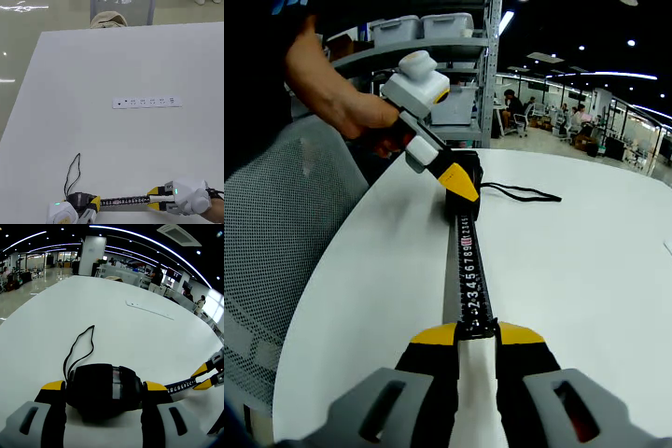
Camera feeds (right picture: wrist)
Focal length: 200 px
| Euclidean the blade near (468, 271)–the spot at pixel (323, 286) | 6.8 inches |
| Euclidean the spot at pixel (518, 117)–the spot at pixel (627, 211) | 184.1 inches |
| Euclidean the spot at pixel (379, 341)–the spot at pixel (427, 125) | 48.3 inches |
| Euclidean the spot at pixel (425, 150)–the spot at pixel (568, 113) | 224.5 inches |
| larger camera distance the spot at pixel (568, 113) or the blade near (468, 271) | the spot at pixel (568, 113) |
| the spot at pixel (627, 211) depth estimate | 11.3 inches |
